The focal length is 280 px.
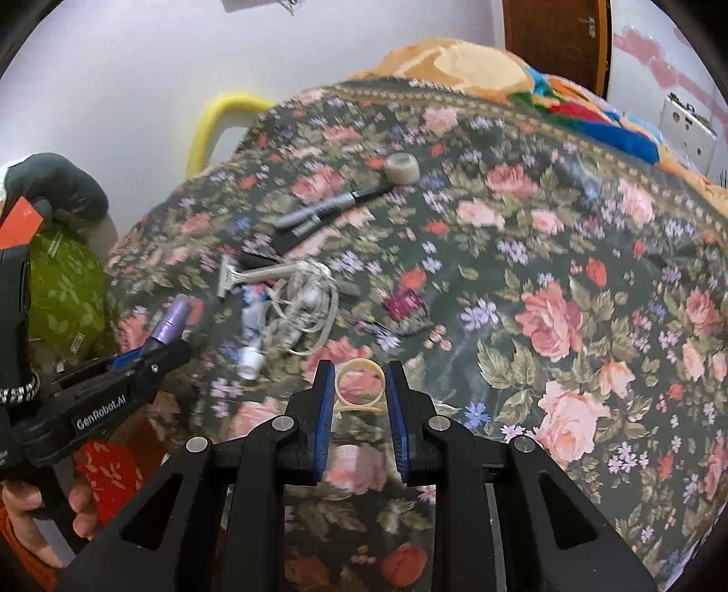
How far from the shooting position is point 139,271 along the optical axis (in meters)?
0.267

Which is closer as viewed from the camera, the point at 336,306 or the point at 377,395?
the point at 377,395

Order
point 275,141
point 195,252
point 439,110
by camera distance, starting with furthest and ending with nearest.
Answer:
point 275,141
point 439,110
point 195,252

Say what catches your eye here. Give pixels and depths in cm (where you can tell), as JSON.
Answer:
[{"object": "tan rubber band", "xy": [357, 385]}, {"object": "brown door", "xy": [554, 41]}, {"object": "pink wrapper", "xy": [403, 302], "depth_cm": 20.5}, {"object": "tape roll", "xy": [401, 168], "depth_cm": 27.2}, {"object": "grey marker", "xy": [326, 207], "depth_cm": 27.1}]

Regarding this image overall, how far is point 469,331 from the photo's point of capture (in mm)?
178

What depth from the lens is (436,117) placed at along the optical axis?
31.5 cm

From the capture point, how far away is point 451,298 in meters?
0.197

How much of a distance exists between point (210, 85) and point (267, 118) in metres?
0.607

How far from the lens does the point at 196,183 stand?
342mm

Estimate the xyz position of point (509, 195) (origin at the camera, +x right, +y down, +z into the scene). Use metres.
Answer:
(0.162, -0.110, 0.247)

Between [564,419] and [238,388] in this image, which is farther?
[238,388]

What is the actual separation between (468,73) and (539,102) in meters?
0.149

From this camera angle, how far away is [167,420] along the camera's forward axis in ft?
0.637

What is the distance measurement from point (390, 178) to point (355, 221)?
0.235 ft

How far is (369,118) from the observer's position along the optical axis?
0.385 m

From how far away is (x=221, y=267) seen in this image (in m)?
0.251

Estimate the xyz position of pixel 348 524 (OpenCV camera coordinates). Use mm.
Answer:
(-4, 130, 126)

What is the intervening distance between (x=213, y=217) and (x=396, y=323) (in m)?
0.250
